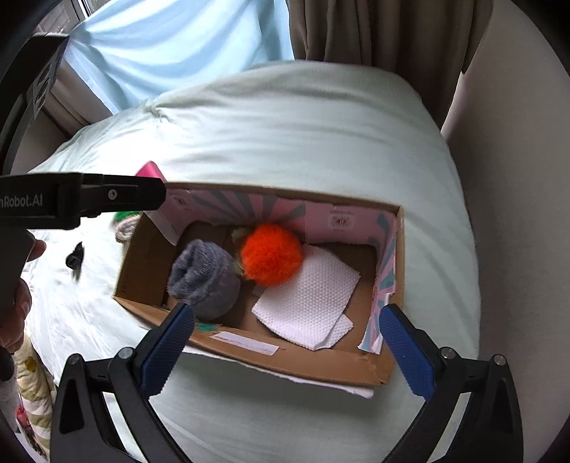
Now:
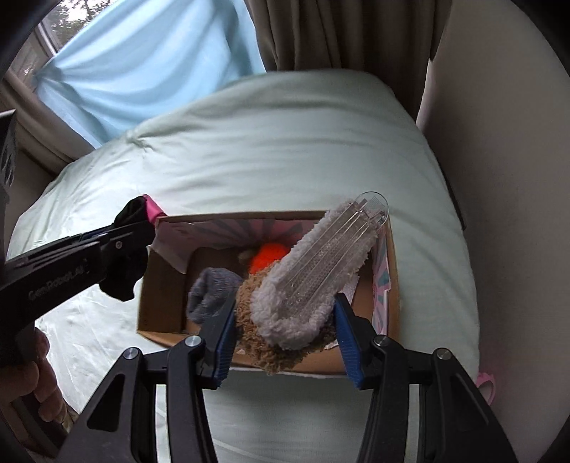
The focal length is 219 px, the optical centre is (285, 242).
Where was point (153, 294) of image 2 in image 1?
[136, 262]
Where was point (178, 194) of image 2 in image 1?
[184, 165]
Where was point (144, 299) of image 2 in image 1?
[126, 265]
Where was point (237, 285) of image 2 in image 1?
[225, 263]
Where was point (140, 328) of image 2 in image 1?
[117, 295]
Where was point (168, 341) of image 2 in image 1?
[143, 313]
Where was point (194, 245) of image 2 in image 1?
[189, 218]
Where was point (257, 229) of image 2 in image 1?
[257, 207]
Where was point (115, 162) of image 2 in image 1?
[129, 129]
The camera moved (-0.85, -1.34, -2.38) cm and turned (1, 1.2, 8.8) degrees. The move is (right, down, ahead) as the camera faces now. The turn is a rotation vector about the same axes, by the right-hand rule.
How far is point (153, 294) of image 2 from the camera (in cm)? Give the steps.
Same point in image 1: (136, 262)
Lens distortion: too large to triangulate
Depth ≈ 24.7 cm
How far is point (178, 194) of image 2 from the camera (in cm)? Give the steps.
Same point in image 1: (184, 165)
Lens distortion: too large to triangulate
Depth ≈ 40.6 cm
